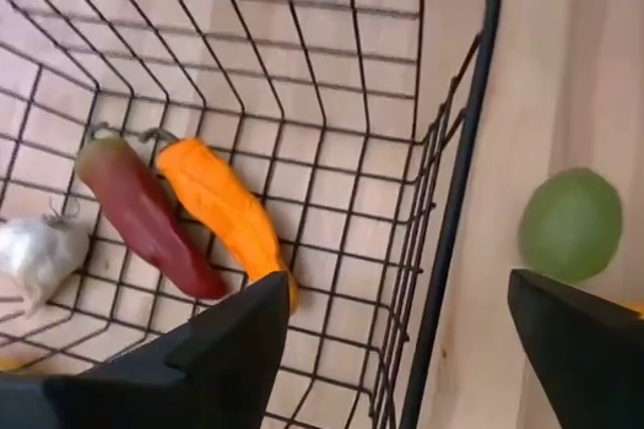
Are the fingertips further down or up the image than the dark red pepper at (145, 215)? down
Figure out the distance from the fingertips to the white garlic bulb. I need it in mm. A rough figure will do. 233
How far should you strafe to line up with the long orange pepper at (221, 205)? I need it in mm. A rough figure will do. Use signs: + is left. 90
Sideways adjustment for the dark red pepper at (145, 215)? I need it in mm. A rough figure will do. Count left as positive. 136
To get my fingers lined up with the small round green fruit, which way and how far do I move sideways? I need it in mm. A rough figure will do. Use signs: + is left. -90
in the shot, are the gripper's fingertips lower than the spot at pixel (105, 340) no
